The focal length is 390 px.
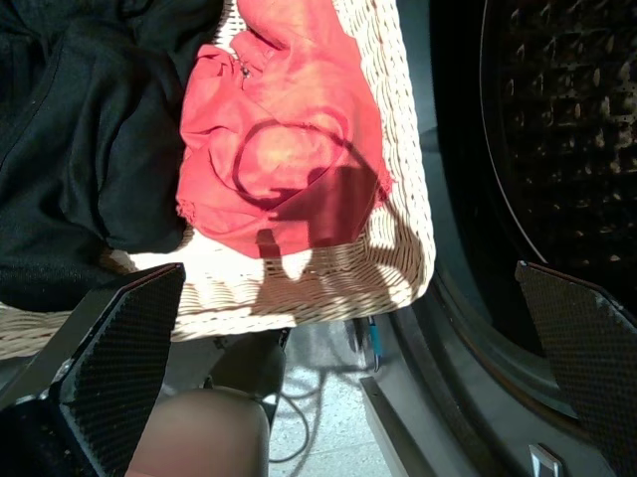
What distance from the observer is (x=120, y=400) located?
0.247ft

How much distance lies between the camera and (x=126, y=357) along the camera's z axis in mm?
78

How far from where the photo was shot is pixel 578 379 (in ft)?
0.269

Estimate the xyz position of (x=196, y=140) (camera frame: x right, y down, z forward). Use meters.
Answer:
(-0.088, -0.071, 0.285)

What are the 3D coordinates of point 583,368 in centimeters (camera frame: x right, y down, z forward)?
(5.6, 2.7, 8.1)

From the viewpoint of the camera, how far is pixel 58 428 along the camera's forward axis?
0.060 metres

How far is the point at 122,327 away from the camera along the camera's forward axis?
0.251ft

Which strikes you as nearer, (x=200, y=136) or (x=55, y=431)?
(x=55, y=431)

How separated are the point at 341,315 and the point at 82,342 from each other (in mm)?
190

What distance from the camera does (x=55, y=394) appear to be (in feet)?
0.194

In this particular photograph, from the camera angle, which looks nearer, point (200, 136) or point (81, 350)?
point (81, 350)

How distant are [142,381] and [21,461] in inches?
1.05

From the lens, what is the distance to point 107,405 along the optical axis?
0.234 ft

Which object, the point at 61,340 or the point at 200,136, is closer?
the point at 61,340

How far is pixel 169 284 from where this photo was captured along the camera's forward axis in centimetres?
9.7

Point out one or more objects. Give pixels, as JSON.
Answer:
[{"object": "orange-red garment", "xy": [290, 130]}, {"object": "dark drum", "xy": [567, 130]}]
